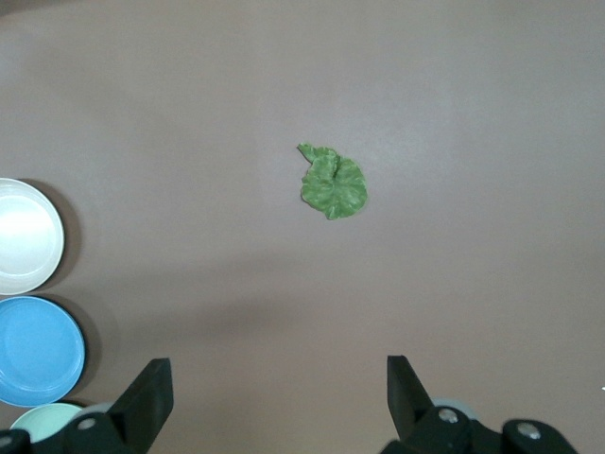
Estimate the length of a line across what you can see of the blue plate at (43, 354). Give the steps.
True size ≈ 18.3 cm
Edges: (42, 299), (42, 404)
Size in the image = 404 - 299 = 105 px
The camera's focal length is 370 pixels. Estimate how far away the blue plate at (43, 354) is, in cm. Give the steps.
Depth = focal length · true size / size in the image = 370 · 18.3 / 105 = 64.5 cm
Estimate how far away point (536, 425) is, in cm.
9.6
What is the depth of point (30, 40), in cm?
61.0
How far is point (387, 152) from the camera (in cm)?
62.4
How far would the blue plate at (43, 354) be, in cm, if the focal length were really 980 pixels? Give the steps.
Depth = focal length · true size / size in the image = 980 · 18.3 / 105 = 170.8 cm
